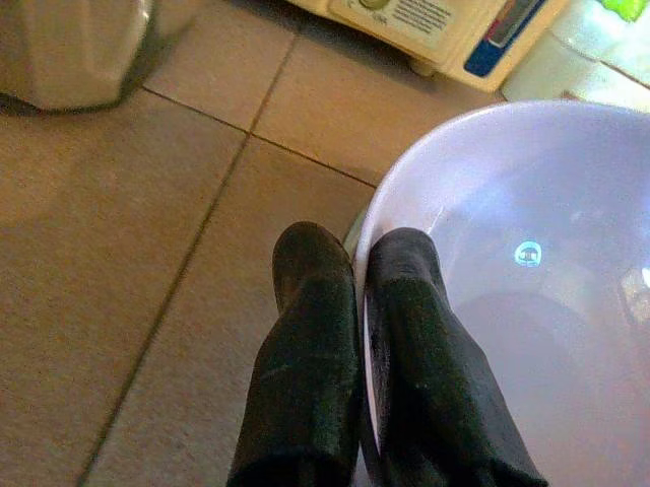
The spot at (54,179) has a depth from the camera of 139 mm.
The camera sees the spot at (431,213) at a depth of 128 mm.
The spot at (571,285) lies at roughly 140 mm from the camera.
The camera sees the spot at (188,292) at a depth of 134 mm.
From where the picture was taken, the spot at (565,335) is about 137 mm away.
